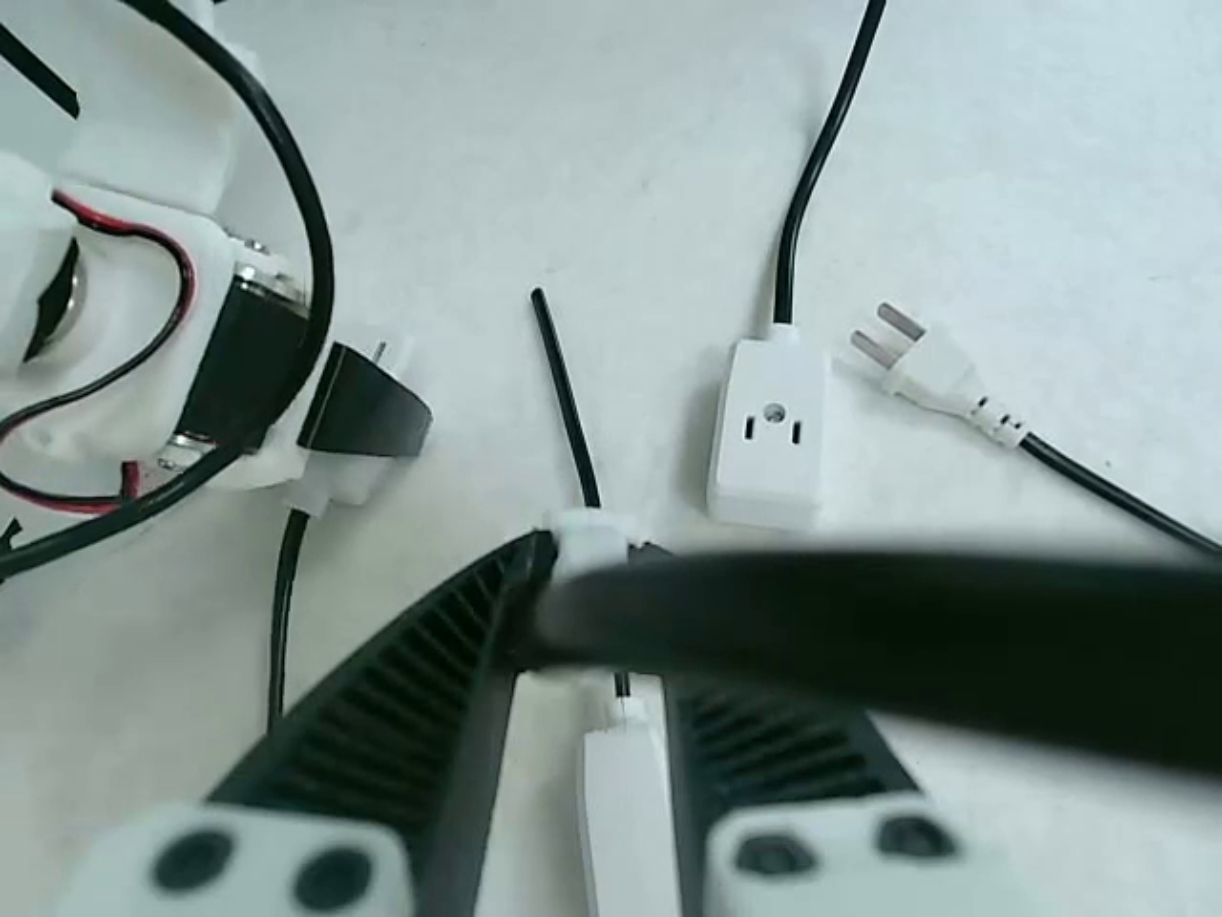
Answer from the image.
Question: How much is the distance from the loose plug at (921, 367) to the corded socket at (772, 430)? (Unit: metres) Digits only.
Answer: 0.043

Question: need width of the corded socket at (772, 430)
(Unit: metres) Digits only.
Answer: 0.026

Question: Longest visible extent of the corded socket at (772, 430)? (Unit: metres) Digits only.
Answer: 0.051

Question: depth of the corded socket at (772, 430)
(Unit: metres) Digits only.
Answer: 0.219

Question: Tell me the distance from the viewpoint to the loose plug at (921, 367). (Unit: metres) Digits only.
Answer: 0.224

